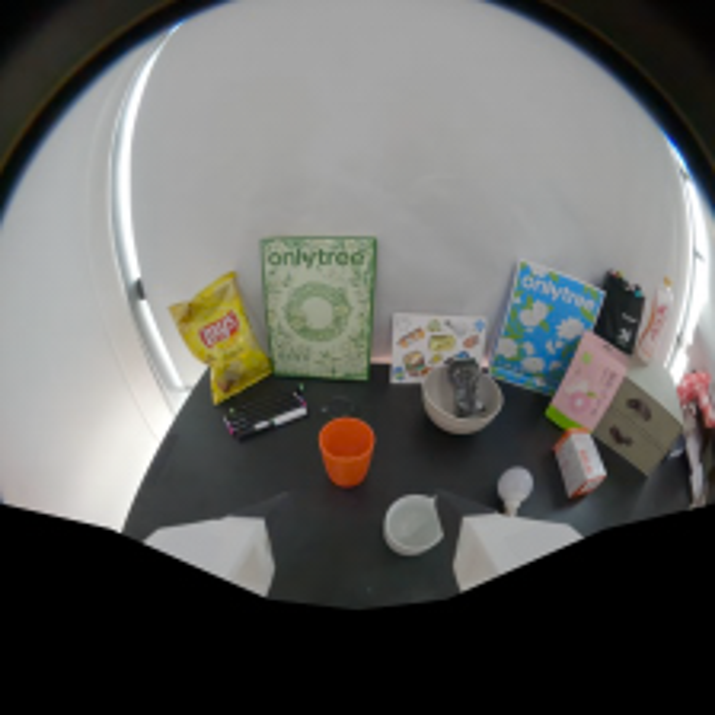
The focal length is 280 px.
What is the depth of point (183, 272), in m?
0.501
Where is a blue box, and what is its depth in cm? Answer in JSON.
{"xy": [544, 327], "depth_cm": 47.8}
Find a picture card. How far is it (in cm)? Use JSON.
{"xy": [435, 346], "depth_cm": 56.3}
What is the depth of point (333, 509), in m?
0.357
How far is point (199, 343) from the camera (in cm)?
46.0
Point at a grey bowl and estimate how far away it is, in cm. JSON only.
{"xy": [454, 422], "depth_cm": 41.5}
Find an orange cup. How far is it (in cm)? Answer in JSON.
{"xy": [346, 451], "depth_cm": 41.4}
